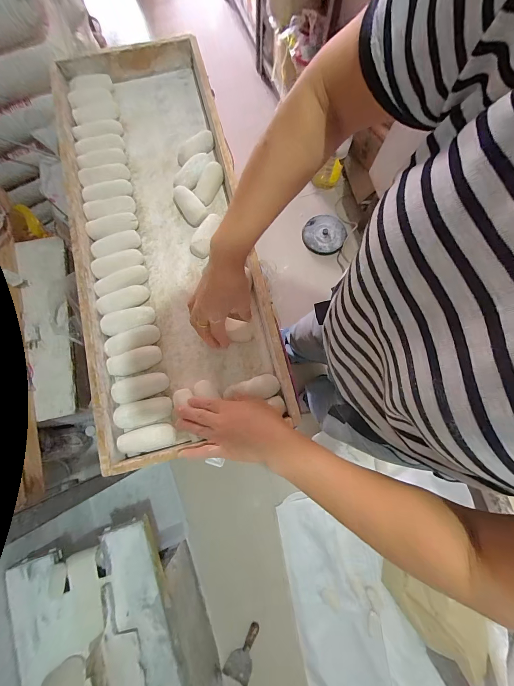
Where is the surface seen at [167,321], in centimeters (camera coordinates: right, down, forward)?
(-15.9, -3.8, 50.2)

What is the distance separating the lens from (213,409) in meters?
0.413

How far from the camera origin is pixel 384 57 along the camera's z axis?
0.208 m

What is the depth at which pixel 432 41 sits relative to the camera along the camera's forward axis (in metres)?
0.186

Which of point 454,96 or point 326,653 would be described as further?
point 326,653

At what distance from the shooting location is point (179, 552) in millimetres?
962

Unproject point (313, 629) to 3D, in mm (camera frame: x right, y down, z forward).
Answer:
(201, 1023, 1011)

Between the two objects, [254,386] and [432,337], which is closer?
[432,337]

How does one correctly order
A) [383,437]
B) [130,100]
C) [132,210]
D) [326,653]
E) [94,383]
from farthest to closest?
[326,653]
[130,100]
[132,210]
[94,383]
[383,437]

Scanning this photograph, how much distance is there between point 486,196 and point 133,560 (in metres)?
1.066

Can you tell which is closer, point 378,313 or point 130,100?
point 378,313

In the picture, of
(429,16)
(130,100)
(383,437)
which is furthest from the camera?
(130,100)

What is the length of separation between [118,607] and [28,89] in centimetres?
148.5

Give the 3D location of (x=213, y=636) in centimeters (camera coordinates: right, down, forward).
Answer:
(-15.7, 107.0, 103.1)

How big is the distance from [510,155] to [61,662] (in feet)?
4.316

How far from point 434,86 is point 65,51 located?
104.5 centimetres

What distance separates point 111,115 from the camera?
22.59 inches

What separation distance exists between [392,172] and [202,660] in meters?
1.755

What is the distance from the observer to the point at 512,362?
0.163 m

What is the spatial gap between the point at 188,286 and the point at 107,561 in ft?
2.680

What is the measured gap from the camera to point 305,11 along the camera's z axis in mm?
1116

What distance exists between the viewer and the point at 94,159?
21.48 inches

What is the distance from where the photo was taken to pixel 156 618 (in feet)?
2.498
